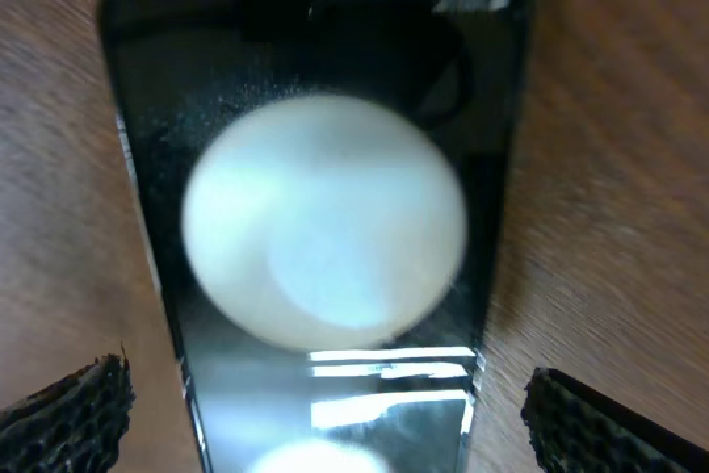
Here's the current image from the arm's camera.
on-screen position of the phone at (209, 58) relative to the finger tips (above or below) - above
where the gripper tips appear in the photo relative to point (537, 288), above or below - below
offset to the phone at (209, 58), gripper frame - 2 centimetres to the left; 7 centimetres up; 1 centimetre forward
